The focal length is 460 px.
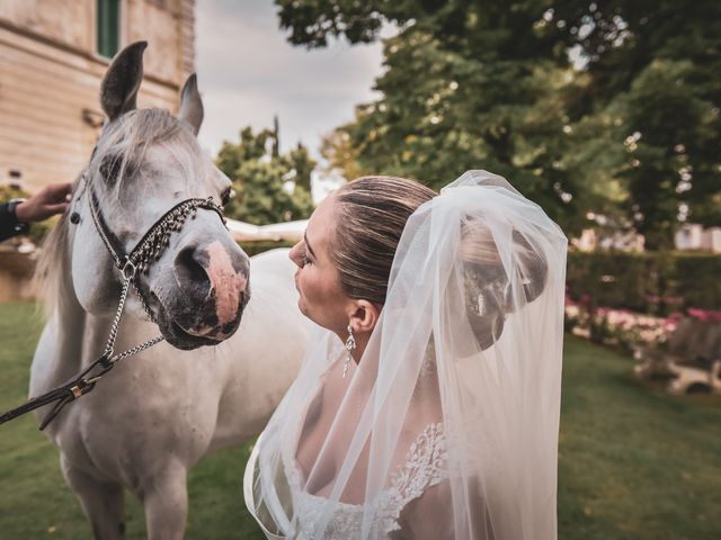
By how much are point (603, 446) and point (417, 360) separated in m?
5.27

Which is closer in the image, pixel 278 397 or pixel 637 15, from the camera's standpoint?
pixel 278 397

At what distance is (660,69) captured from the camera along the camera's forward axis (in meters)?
5.75

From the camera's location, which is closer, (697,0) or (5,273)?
(697,0)

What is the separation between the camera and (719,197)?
7.86 meters

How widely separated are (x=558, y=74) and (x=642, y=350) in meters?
5.04

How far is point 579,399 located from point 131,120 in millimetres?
7314

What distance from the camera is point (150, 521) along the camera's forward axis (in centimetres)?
198

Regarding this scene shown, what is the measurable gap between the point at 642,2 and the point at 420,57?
10.6 feet

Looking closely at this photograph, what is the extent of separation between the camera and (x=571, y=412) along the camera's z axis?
6.52m

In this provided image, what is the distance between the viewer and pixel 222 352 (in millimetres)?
2330

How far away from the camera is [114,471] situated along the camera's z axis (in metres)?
2.01

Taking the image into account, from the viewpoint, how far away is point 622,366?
30.2ft

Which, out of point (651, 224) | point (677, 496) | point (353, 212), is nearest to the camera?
point (353, 212)

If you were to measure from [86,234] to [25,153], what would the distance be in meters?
13.7

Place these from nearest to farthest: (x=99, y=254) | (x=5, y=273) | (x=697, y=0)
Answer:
1. (x=99, y=254)
2. (x=697, y=0)
3. (x=5, y=273)

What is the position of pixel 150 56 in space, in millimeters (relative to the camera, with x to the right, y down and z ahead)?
(-6722, -6831, 14594)

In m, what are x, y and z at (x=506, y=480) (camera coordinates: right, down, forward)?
(0.39, 0.56, 1.21)

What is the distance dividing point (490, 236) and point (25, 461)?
5119mm

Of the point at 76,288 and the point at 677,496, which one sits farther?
the point at 677,496

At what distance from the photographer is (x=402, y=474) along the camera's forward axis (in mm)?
1194

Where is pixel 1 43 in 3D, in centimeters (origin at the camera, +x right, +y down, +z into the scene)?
(-901, -570, 1145)

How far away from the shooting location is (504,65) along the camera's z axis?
6984 millimetres
